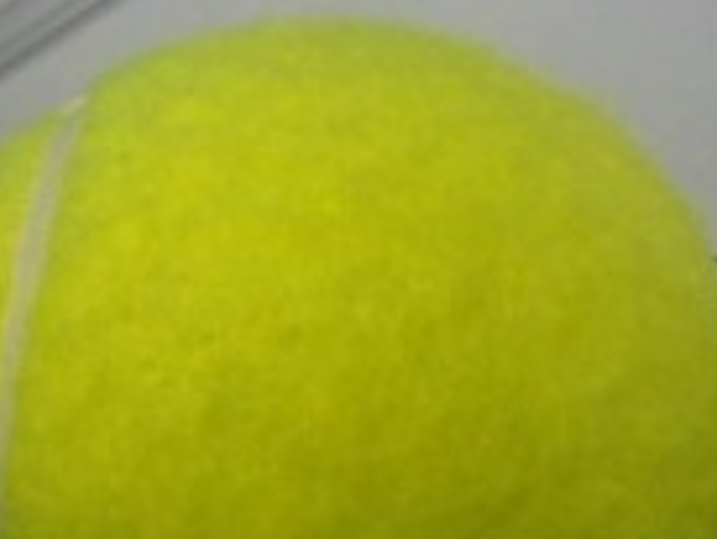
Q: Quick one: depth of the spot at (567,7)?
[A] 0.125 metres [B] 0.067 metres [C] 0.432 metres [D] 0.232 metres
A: D
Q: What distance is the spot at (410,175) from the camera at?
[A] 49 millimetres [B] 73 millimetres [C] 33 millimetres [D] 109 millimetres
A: B
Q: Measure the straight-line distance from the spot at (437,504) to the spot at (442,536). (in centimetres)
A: 0.2 centimetres.
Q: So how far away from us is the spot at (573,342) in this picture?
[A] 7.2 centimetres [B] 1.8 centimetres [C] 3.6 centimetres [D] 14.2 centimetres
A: A
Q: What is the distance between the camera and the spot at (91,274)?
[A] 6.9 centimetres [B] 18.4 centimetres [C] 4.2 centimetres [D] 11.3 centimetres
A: A
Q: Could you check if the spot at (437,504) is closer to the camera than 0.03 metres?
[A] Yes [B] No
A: B
